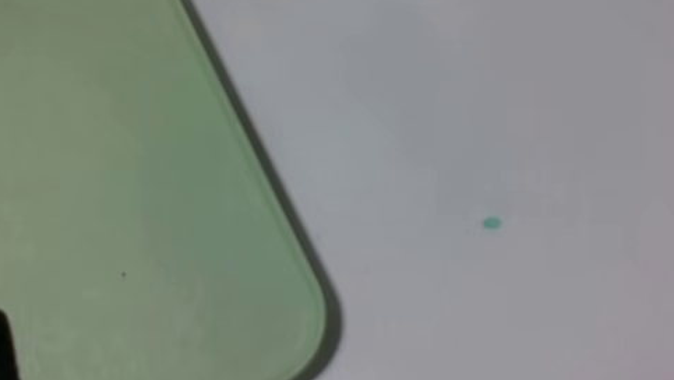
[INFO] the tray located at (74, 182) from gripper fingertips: 35.7 centimeters
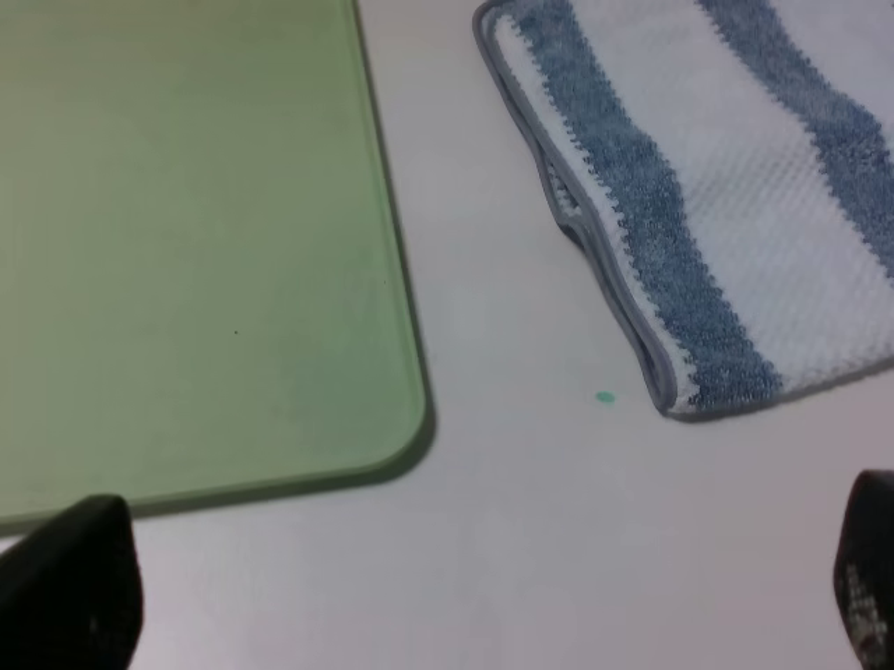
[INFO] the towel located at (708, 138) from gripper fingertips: 42.5 centimeters
